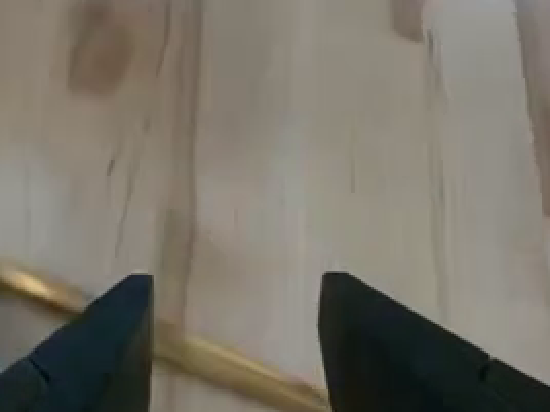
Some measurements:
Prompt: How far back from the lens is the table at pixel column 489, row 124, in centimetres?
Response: 24.0 cm

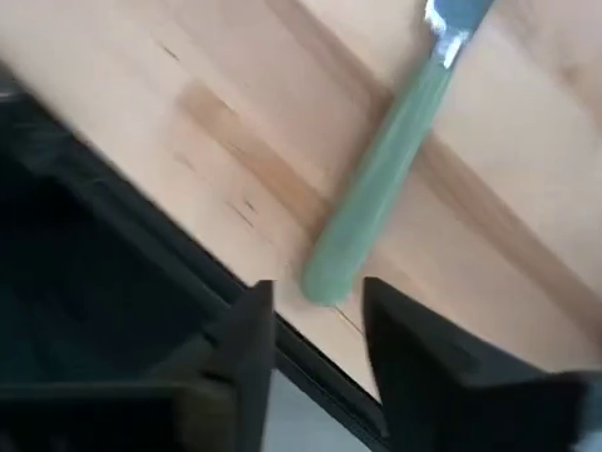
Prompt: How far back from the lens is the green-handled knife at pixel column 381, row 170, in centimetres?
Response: 14.9 cm

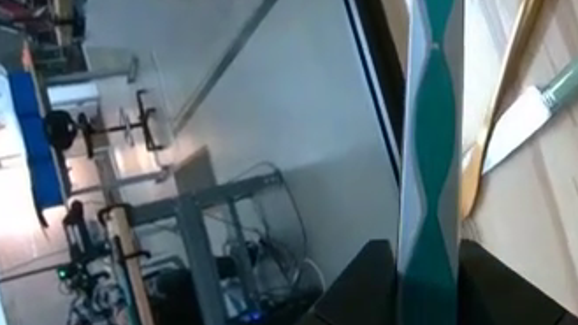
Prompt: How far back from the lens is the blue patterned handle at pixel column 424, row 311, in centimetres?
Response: 8.2 cm

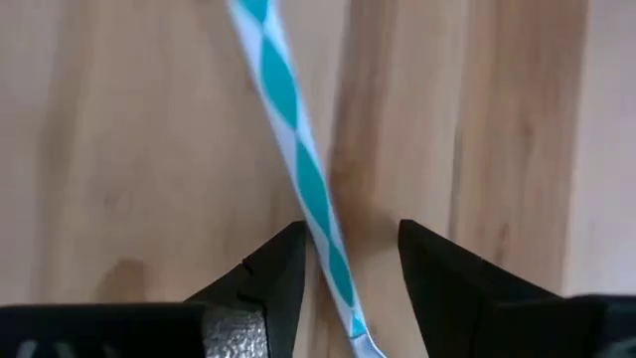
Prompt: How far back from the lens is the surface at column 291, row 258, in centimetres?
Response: 7.8 cm

